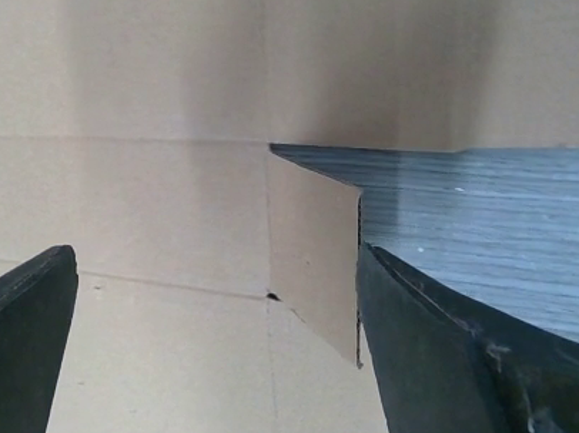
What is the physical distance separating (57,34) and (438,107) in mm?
143

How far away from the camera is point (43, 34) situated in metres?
0.208

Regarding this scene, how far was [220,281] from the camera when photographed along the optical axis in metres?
0.229

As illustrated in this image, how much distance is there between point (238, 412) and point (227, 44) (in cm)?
16.1

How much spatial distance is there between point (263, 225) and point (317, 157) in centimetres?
3.5

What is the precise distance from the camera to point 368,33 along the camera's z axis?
0.175 m

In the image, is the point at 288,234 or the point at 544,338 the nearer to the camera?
the point at 544,338

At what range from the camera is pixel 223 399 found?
25.4 cm

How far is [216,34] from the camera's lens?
18.8 centimetres

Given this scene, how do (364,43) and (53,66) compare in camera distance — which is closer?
(364,43)

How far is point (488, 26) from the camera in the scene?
16.5 cm

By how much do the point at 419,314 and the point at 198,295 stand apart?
14.4cm

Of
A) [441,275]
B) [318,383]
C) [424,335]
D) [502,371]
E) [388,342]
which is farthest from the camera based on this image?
[318,383]

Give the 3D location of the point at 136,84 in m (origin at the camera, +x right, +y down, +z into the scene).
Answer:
(-0.058, -0.050, 0.205)

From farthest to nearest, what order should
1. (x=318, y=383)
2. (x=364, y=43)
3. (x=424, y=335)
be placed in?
(x=318, y=383)
(x=364, y=43)
(x=424, y=335)

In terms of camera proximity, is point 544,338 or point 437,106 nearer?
point 544,338

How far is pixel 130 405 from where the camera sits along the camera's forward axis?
10.84 inches

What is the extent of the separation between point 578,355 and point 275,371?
170 millimetres

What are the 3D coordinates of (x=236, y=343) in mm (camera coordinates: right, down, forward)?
(-23, 54, 239)

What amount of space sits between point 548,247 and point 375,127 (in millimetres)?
65

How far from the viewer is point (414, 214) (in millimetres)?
194

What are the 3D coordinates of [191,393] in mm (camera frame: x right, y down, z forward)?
(-45, 82, 259)

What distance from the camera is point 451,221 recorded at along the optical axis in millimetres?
191
